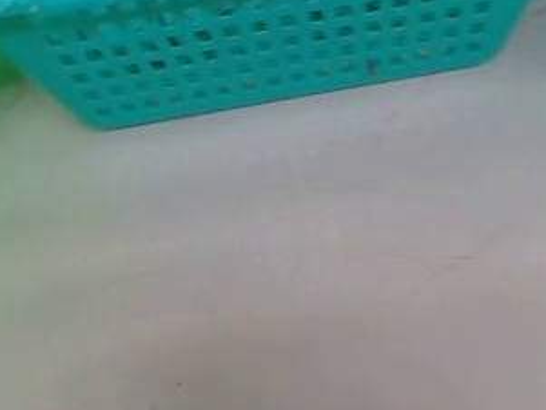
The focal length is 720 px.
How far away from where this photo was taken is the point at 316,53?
0.278 meters

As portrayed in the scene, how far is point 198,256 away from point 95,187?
0.204 feet

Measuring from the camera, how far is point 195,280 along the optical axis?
275 millimetres

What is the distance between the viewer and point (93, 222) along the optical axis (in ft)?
0.986

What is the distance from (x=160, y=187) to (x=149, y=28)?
7.7cm

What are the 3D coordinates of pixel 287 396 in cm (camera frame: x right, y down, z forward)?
(0.5, 6.3, 24.4)

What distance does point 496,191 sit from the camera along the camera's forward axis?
27.4 cm

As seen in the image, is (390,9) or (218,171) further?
(218,171)

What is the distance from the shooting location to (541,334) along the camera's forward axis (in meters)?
0.240

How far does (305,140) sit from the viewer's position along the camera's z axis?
0.997 ft

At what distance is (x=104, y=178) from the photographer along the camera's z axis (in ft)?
1.025

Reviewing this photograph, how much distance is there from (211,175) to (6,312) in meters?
0.097

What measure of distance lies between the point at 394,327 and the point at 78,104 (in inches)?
6.13

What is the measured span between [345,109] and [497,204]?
7.7cm

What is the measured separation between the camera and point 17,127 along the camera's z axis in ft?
1.115

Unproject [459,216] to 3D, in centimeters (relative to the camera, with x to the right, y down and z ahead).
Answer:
(7.0, 0.4, 27.0)

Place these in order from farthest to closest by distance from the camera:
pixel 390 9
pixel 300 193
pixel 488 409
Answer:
pixel 300 193, pixel 390 9, pixel 488 409

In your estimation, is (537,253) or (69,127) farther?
(69,127)

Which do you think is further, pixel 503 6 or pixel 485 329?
pixel 503 6

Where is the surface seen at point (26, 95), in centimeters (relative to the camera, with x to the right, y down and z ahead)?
(-12.2, -5.5, 35.0)

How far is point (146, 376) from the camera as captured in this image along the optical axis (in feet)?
0.844

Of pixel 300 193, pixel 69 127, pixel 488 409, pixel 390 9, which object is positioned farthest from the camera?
pixel 69 127

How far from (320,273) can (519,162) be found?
0.296ft
